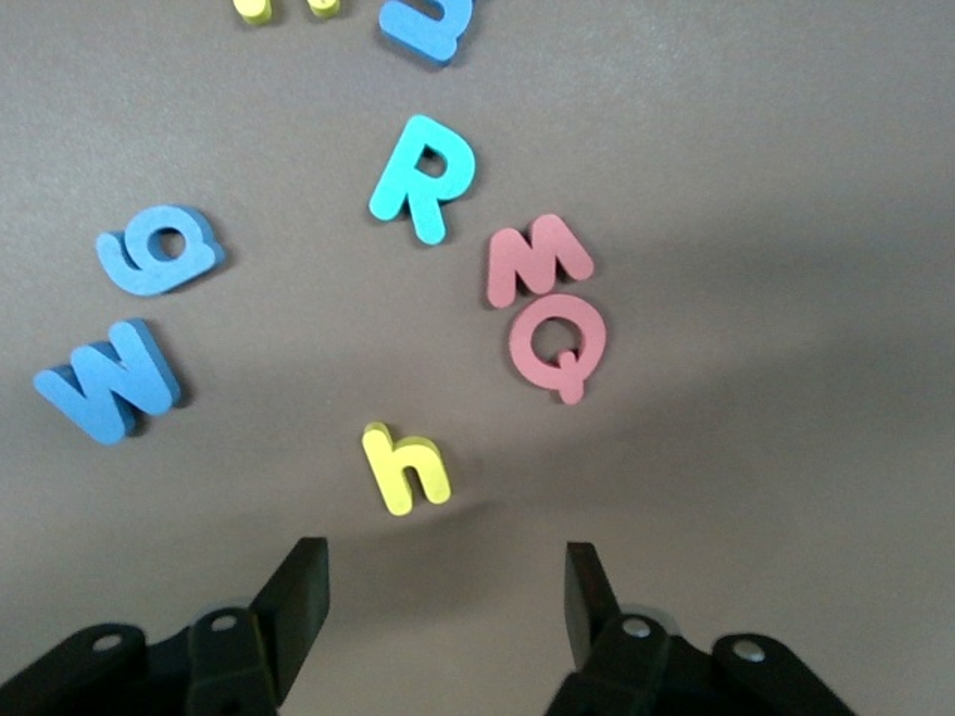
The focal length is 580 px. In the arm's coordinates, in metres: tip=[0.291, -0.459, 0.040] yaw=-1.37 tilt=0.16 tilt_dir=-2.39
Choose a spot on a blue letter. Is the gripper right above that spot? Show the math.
Blue letter: pixel (121, 373)
Spot straight below the gripper: (442, 502)
Gap right in the picture: about -0.102 m
Gap up in the picture: about 0.055 m
Picture right, in the arm's axes = (cos(yaw), sin(yaw)) = (cos(-1.37), sin(-1.37)) = (0.199, -0.980)
Picture up, in the arm's axes = (-sin(yaw), cos(yaw)) = (0.980, 0.199)
Move = gap right * picture right + gap up * picture up = -0.102 * (0.199, -0.980) + 0.055 * (0.980, 0.199) = (0.034, 0.111) m
Goal = tip + move = (0.291, -0.459) + (0.034, 0.111) = (0.325, -0.348) m
Distance to move = sqrt(0.034^2 + 0.111^2) = 0.116 m
Lined up (within 0.02 m)? 0.116 >= 0.02, so no
